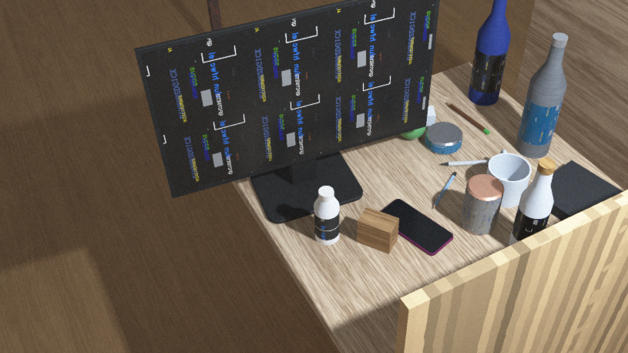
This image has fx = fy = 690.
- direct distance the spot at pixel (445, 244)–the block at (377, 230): 0.15 meters
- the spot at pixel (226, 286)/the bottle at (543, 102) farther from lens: The spot at pixel (226, 286)
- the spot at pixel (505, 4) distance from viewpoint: 1.54 meters
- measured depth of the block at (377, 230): 1.35 meters
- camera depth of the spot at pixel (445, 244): 1.39 meters
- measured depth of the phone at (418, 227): 1.42 meters
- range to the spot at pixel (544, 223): 1.30 meters
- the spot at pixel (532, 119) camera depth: 1.50 meters
